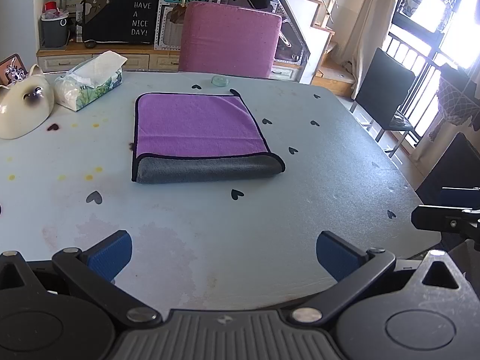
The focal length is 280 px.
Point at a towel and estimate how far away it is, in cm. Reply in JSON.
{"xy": [201, 135], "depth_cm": 61.6}
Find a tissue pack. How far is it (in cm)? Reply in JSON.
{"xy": [90, 84], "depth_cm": 57.9}
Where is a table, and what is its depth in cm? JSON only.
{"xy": [337, 135], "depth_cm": 76.4}
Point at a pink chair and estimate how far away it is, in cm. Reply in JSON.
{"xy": [231, 39], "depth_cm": 196.7}
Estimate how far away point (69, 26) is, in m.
1.914
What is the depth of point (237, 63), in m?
2.108
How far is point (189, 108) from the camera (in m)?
0.682
